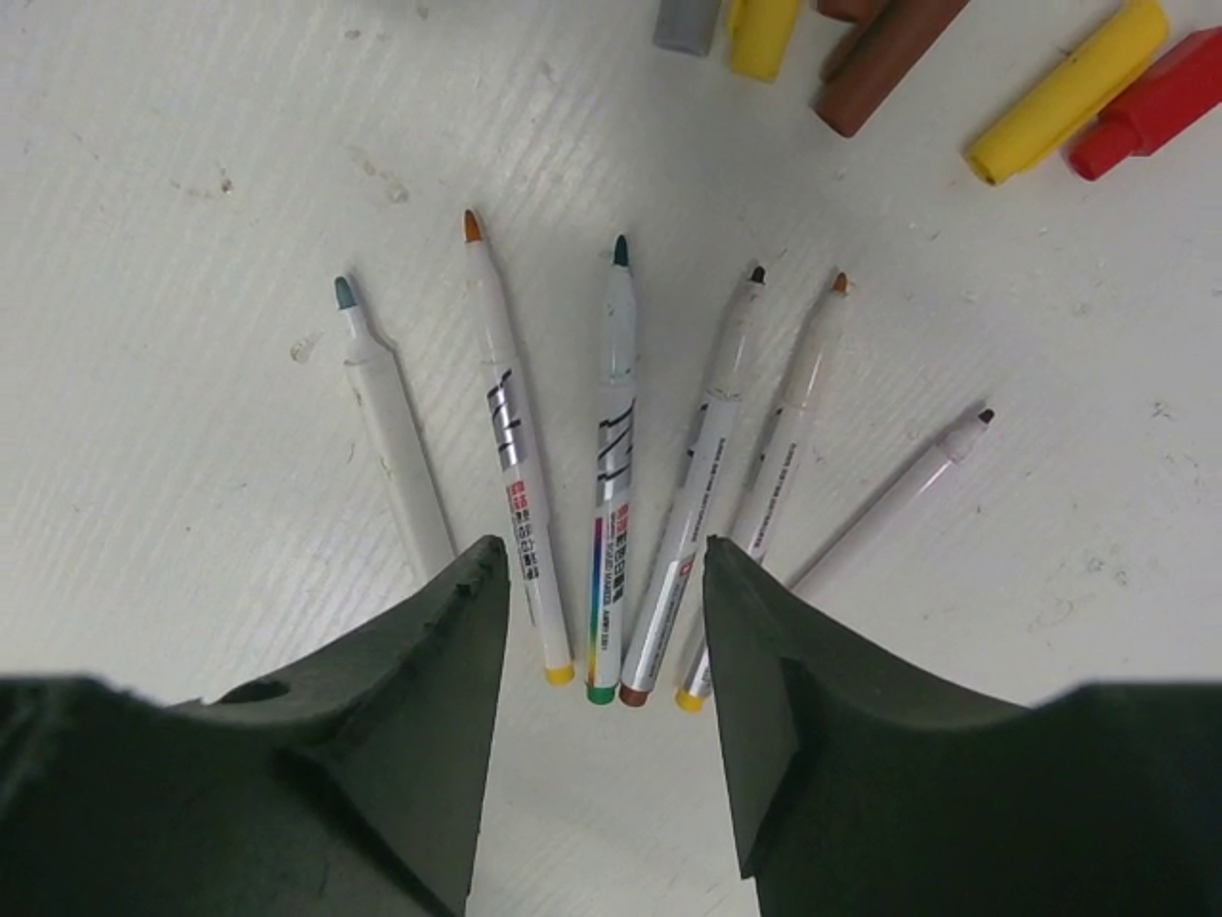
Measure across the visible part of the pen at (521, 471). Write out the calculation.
Actual size ≈ 13.4 cm
Endpoints: (469, 210), (564, 682)
Size in the image = sqrt((564 - 469)^2 + (682 - 210)^2) = 481 px
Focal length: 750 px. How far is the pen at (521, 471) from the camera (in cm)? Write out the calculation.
Distance from the camera = focal length * actual size / size in the image = 750 * 13.4 / 481 = 20.9 cm
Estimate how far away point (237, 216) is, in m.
0.18
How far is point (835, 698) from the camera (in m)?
0.07
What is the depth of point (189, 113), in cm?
17.2
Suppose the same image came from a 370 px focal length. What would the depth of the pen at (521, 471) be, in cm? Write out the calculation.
Distance from the camera = focal length * actual size / size in the image = 370 * 13.4 / 481 = 10.3 cm
